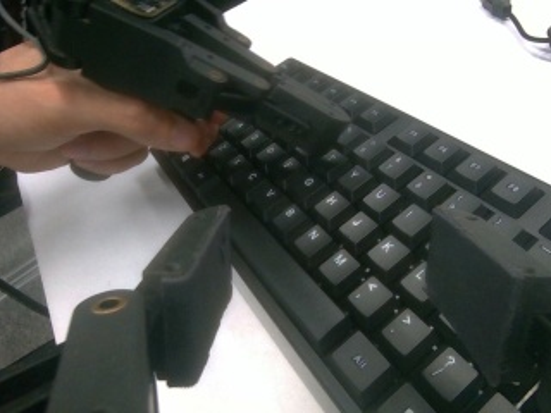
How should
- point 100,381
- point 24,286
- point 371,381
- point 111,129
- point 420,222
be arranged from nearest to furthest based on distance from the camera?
point 100,381 → point 371,381 → point 420,222 → point 111,129 → point 24,286

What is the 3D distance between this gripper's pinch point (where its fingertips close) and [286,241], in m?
0.069

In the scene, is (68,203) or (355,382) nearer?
(355,382)

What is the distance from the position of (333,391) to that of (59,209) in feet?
0.766

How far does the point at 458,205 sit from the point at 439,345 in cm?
6.1

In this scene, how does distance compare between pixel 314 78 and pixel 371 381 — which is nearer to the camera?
pixel 371 381

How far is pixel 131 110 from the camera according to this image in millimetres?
173

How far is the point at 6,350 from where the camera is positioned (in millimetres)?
1021

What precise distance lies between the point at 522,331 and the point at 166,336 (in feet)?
0.207

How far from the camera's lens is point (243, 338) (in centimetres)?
17.2

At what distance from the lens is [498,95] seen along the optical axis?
22.7 cm

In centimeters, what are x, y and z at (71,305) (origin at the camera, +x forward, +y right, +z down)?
(21.4, -11.3, 5.5)

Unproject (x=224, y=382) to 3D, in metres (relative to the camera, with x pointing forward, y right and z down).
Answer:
(0.161, -0.022, 0.076)

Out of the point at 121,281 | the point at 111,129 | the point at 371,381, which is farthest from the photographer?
the point at 121,281

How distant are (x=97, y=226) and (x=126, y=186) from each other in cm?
3.5

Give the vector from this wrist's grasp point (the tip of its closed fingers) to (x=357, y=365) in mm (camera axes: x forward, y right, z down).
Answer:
(20, 14, 50)

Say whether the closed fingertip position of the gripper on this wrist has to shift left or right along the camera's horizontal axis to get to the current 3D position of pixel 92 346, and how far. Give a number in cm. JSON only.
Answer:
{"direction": "left", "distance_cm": 4.2}

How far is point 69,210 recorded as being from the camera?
270 millimetres

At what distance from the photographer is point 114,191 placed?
27.0 centimetres

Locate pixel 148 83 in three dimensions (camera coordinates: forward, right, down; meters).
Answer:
(0.160, -0.053, -0.052)

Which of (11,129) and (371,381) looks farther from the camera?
(11,129)

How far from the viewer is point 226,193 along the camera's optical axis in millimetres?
209

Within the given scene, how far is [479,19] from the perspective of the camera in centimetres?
28.7

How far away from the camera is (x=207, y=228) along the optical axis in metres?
0.086

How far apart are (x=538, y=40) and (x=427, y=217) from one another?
17.8 cm

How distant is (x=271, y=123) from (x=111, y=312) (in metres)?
0.135

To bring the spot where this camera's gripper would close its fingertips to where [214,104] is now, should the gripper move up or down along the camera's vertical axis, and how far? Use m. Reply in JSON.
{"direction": "up", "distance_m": 0.051}
